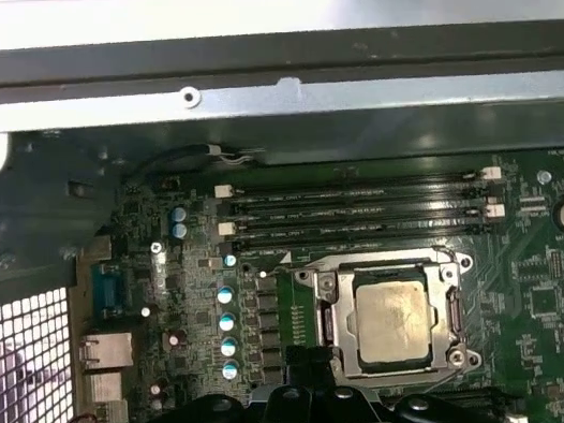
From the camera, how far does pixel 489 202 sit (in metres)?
0.234

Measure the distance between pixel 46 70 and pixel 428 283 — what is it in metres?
0.209

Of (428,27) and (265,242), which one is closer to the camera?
(428,27)

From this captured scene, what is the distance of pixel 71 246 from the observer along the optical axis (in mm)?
173

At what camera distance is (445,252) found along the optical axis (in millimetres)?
243

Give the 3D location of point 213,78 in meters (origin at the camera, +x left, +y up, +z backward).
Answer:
(0.015, 0.030, -0.096)

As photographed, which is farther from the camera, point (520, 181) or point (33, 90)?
point (520, 181)

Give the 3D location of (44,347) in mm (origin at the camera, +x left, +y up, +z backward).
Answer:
(101, -58, -180)

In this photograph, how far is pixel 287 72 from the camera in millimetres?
96

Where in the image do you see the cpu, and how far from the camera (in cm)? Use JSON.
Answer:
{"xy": [395, 322], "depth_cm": 23.6}

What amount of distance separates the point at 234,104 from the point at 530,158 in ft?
0.719

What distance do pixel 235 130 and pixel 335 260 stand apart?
10.5 centimetres

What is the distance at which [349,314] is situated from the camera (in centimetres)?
23.6

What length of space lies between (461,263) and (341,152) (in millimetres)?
97

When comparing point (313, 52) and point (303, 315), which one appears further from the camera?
point (303, 315)

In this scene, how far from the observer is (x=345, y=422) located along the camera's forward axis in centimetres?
10.1

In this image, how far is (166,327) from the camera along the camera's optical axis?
0.240 metres

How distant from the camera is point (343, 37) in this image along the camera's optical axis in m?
0.095
